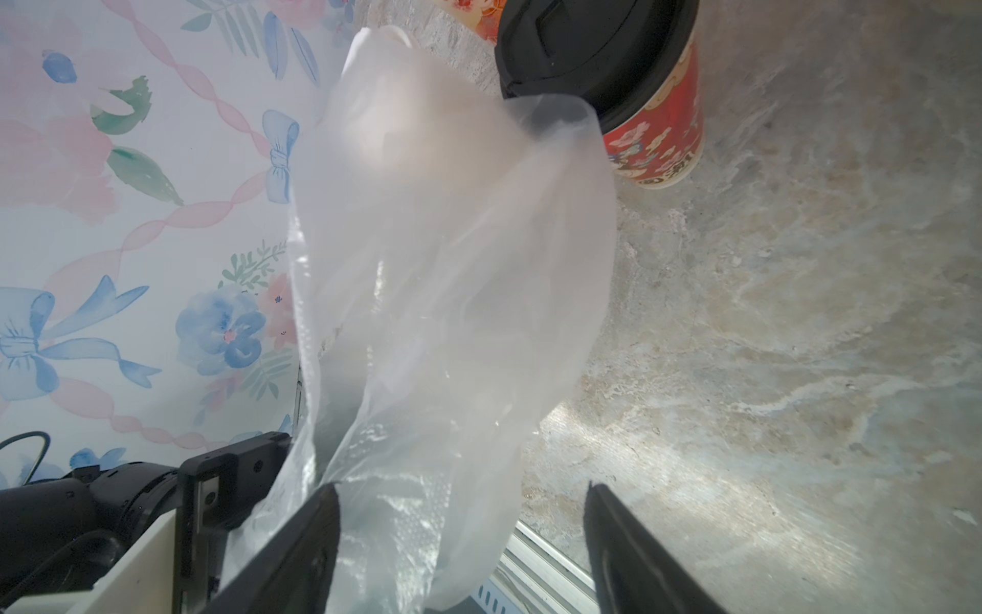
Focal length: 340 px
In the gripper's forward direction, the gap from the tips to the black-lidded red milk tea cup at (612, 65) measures 10.5 centimeters.
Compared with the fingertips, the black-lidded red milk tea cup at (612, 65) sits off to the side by 5.7 centimeters right.
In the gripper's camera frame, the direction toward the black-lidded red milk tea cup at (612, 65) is up.
